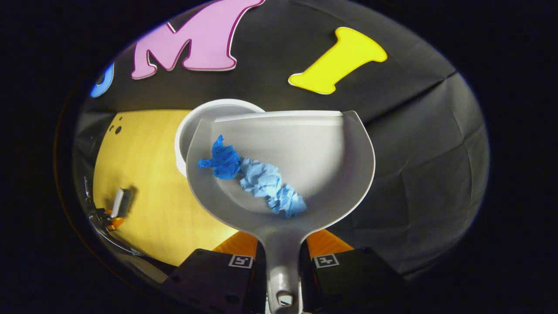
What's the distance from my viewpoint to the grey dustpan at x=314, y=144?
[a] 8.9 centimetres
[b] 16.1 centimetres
[b]

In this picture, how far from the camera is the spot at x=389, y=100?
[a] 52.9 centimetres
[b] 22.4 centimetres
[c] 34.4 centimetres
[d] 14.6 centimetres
[b]

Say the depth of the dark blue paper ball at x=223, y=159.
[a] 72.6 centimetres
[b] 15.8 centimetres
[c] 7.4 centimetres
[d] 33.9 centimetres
[b]

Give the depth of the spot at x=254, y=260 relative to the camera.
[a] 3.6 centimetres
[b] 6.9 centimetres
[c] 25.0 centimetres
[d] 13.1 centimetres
[b]

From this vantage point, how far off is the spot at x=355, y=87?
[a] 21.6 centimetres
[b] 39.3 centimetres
[a]

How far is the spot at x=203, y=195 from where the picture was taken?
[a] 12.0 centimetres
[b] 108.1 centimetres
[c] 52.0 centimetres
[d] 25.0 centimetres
[a]

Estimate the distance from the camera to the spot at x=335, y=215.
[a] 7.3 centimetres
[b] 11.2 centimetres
[b]

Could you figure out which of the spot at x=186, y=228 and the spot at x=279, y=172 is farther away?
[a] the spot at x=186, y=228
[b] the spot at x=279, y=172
[a]

